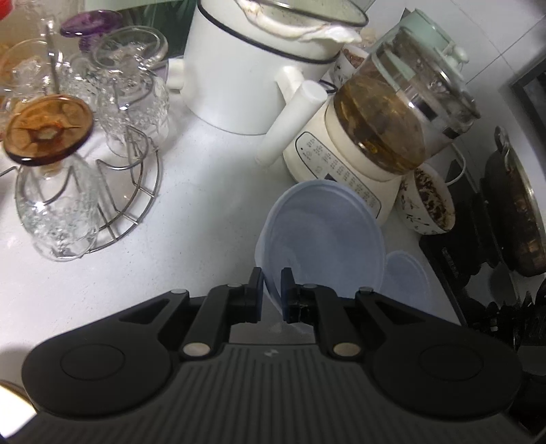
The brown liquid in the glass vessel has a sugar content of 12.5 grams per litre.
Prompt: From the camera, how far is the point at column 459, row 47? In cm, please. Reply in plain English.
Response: The camera is 19.0 cm from the point at column 459, row 47.

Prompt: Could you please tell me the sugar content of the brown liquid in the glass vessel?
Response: 12.5 grams per litre

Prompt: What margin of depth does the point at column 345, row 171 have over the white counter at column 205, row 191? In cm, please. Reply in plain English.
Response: The point at column 345, row 171 is 4.9 cm farther back.

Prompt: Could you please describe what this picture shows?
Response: A dark gripper reaches over a white counter towards a pale blue bowl, with glass jars on a wire rack, a white pot, a glass vessel of brown liquid, a patterned bowl and dark cookware around it.

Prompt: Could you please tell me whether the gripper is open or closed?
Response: The gripper is open.

